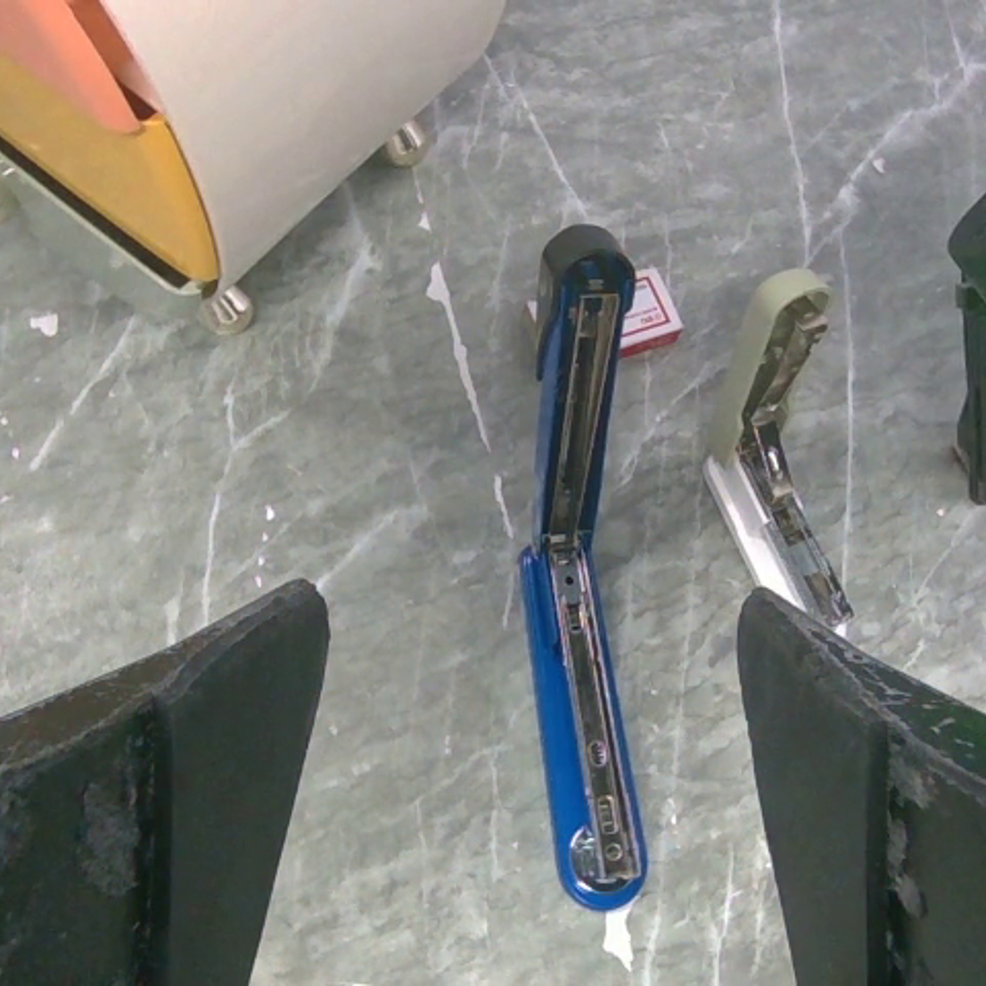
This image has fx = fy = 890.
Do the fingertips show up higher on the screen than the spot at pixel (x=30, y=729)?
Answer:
Yep
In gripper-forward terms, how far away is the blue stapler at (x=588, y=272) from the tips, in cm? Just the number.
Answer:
15.1
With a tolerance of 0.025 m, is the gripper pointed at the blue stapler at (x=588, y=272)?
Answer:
Nope
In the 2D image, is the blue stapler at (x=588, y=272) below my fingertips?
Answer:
Nope
